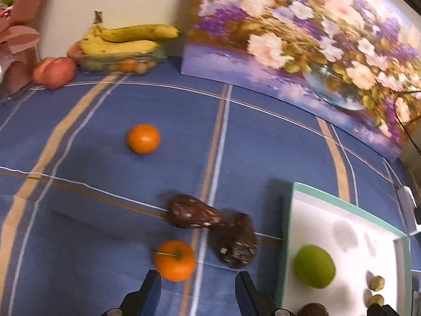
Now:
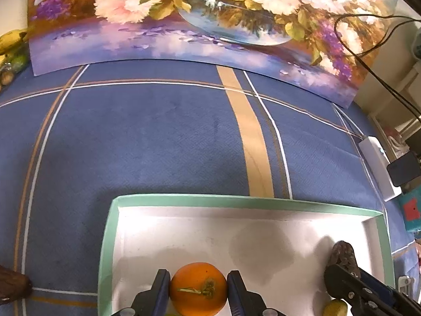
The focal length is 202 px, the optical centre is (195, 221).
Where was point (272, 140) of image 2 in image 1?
[350, 176]
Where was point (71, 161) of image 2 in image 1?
[247, 153]
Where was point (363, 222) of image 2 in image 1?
[393, 240]
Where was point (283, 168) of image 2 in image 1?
[354, 194]
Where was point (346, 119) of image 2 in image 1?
[390, 171]
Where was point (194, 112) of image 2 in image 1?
[311, 148]
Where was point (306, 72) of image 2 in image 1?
[370, 132]
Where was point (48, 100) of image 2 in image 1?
[213, 101]
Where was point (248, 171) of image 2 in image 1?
[339, 192]
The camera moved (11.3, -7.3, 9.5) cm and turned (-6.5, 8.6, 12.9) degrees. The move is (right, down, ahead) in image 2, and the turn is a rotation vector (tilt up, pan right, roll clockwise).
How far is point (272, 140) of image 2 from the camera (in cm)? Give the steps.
Match in image 1: (350, 176)
Lens distortion: too large to triangulate
Estimated depth ≈ 18.9 cm
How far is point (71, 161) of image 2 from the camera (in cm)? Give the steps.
Match in image 1: (247, 153)
Lens distortion: too large to triangulate
Estimated depth ≈ 14.5 cm
